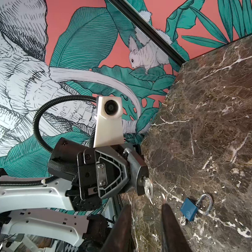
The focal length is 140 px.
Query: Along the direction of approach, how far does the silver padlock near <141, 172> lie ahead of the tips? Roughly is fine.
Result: 0.04 metres
